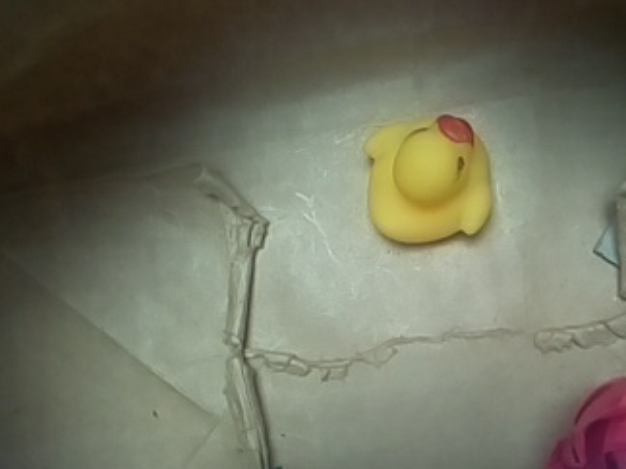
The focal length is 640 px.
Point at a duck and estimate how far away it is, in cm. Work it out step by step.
Location: (429, 188)
Edges: (369, 185), (490, 174)
Span in the image = √((490 - 369)² + (185 - 174)²) = 121 px
Actual span ≈ 3.1 cm
Distance from the camera = focal length · actual span / span in the image = 640 · 3.1 / 121 = 16.4 cm
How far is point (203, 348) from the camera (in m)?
0.18
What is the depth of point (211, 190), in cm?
17.6
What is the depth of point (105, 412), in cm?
17.8
